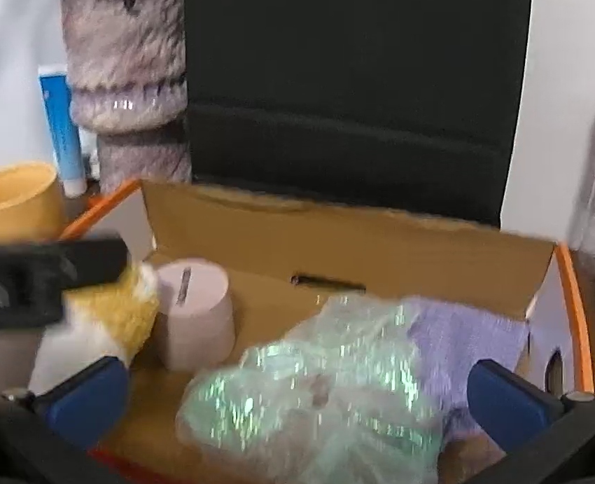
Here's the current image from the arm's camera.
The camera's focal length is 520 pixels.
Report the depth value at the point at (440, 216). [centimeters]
36.4 centimeters
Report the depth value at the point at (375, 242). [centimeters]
36.8 centimeters
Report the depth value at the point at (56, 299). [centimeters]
12.9 centimeters
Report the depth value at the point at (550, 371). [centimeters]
27.2 centimeters
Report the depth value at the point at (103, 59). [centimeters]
41.1 centimeters
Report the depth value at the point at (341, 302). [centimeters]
31.8 centimeters
